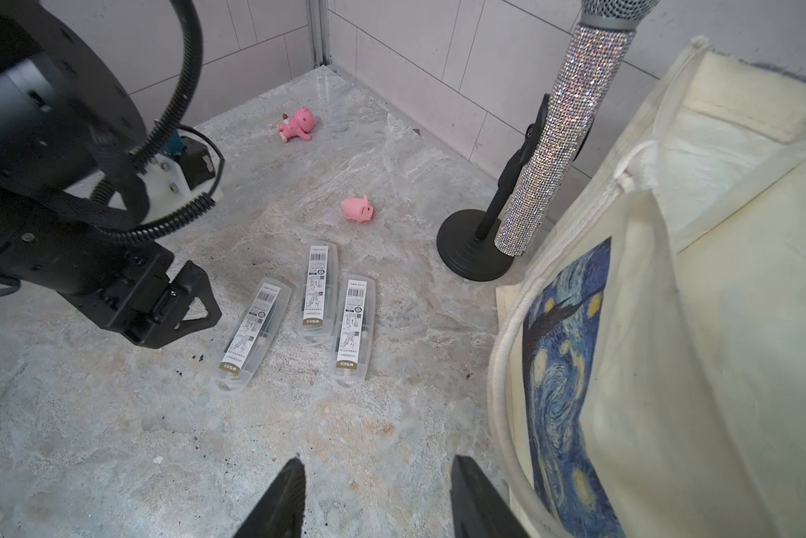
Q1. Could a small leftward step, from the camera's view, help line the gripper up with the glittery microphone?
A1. No

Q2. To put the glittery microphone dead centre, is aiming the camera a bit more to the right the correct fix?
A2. Yes

